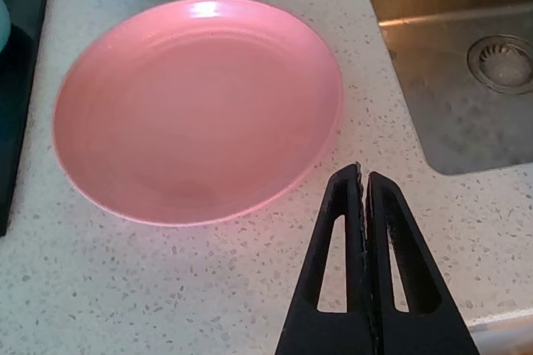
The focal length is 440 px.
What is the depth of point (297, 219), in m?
0.300
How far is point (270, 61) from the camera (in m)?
0.350
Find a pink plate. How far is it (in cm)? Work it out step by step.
Position in the image: (195, 108)
Edge pixels: (52, 128), (342, 94)
Span in the image = √((342 - 52)² + (128 - 94)²) = 292 px
Physical span ≈ 20.7 cm
Distance = focal length × physical span / span in the image = 440 × 20.7 / 292 = 31.2 cm
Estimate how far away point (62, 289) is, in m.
0.276
